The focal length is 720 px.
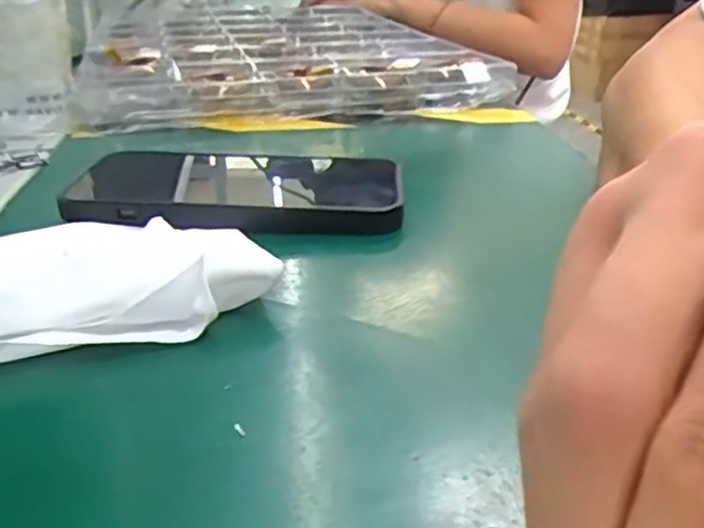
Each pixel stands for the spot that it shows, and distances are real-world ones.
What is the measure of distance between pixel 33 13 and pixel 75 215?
0.179m

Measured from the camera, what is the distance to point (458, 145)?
1.695 ft

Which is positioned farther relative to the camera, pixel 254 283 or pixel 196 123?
pixel 196 123

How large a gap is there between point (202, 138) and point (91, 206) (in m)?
0.172

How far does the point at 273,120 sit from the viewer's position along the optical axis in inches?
18.50

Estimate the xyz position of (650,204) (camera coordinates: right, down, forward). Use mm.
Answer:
(48, -10, 116)

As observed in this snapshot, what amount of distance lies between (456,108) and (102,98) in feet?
0.773

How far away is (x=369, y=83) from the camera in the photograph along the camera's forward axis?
1.623ft

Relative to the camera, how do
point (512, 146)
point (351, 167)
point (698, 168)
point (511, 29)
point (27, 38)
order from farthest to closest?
point (511, 29) → point (512, 146) → point (27, 38) → point (351, 167) → point (698, 168)

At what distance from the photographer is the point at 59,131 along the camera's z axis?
44.1 cm

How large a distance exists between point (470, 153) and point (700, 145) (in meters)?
0.410

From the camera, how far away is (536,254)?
0.537 m

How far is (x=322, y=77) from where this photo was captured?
0.503 meters

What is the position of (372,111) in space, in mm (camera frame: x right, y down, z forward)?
(14, -103, 489)

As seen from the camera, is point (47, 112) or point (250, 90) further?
point (250, 90)

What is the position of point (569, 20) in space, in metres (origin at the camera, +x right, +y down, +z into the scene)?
(0.280, -0.314, 0.931)

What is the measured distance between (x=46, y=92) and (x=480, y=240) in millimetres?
308

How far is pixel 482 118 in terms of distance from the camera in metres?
0.512

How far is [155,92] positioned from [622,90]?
0.934 feet

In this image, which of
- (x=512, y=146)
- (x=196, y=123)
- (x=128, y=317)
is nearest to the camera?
(x=128, y=317)

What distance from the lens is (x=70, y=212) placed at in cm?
30.5

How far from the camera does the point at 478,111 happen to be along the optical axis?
51.1 cm

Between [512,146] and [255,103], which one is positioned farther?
[512,146]
